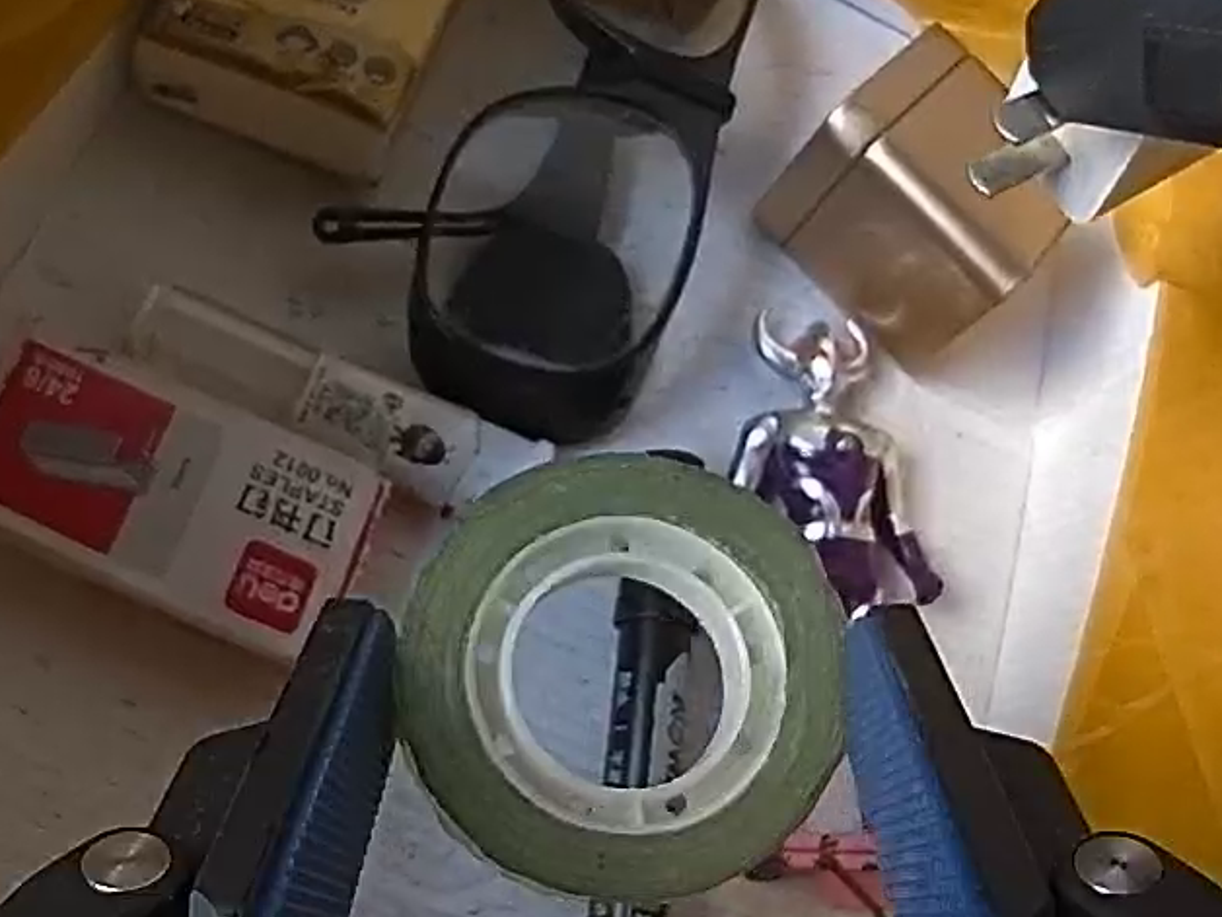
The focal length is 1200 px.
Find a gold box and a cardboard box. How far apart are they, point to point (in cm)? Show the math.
Gold box: pixel (882, 215), depth ≈ 23.8 cm
Cardboard box: pixel (298, 20), depth ≈ 22.1 cm
Gap in the image plane ≈ 12.0 cm
Depth gap = 23.8 - 22.1 = 1.7 cm
Distance = √(gap in the image plane² + depth gap²) = √(12.0² + 1.7²) = 12.1 cm
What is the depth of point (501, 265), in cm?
22.8
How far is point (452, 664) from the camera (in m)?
0.12
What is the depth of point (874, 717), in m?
0.11
